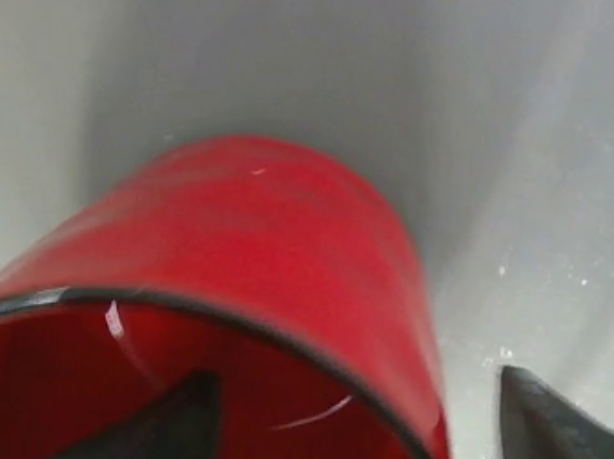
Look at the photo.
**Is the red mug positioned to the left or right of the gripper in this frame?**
left

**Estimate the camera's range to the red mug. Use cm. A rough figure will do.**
10 cm

